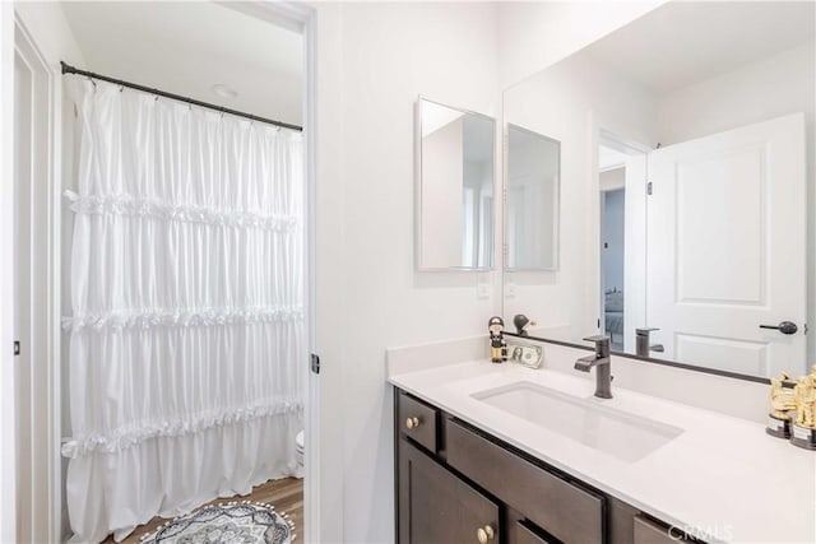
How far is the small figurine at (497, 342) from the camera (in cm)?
147.6
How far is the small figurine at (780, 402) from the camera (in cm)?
77.7
